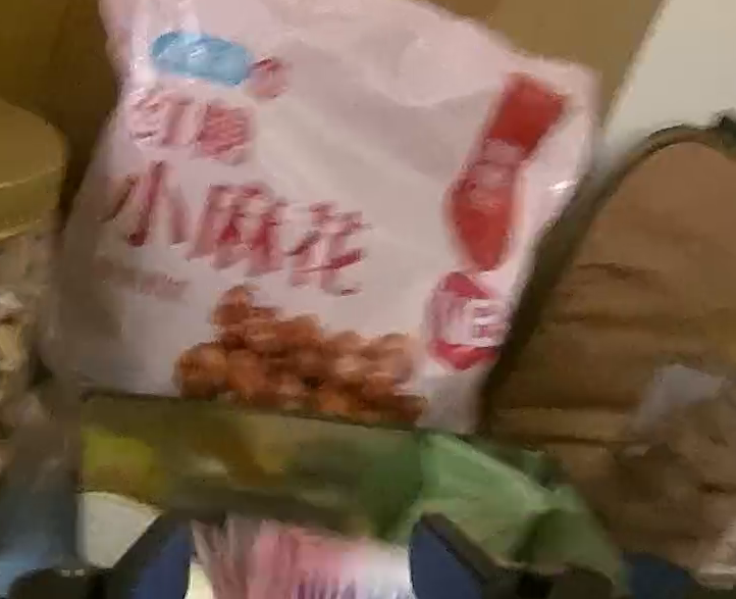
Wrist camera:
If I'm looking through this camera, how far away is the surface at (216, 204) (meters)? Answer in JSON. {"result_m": 0.261}
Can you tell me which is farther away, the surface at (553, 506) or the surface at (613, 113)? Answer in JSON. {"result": "surface at (613, 113)"}
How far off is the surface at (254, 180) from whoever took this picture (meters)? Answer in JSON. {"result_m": 0.264}
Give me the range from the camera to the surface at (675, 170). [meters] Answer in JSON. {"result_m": 0.394}
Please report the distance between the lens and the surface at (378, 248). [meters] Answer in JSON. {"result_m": 0.292}
